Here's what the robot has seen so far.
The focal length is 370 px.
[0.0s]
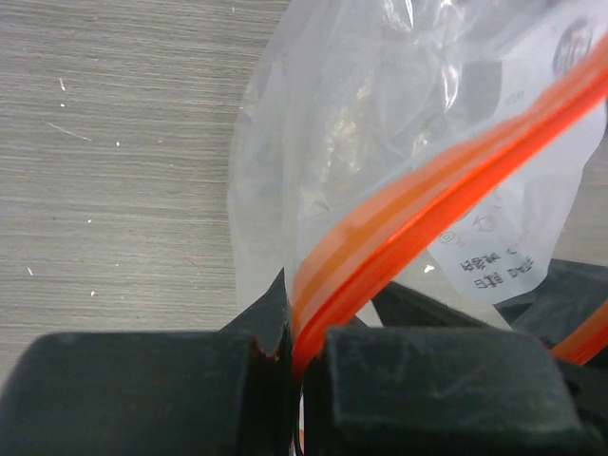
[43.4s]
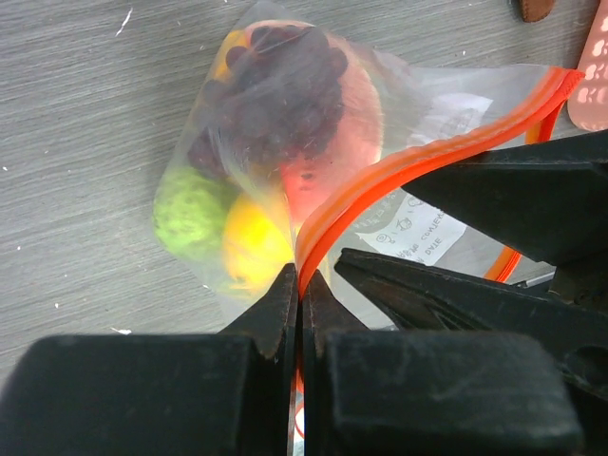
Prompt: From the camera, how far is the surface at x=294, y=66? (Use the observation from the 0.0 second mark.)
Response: 13.2 inches

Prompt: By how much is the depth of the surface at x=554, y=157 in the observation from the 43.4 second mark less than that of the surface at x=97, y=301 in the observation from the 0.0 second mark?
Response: 8.7 inches

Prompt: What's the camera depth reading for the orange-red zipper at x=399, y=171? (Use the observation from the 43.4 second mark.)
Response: 4.7 inches

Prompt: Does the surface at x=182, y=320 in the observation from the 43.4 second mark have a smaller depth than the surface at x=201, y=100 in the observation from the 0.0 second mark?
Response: no

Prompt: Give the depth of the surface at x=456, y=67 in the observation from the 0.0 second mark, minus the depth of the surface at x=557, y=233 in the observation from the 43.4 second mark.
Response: 8.3 inches

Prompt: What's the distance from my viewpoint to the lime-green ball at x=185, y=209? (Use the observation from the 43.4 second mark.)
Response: 13.8 inches

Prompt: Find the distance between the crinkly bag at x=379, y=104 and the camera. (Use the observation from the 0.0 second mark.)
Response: 13.7 inches

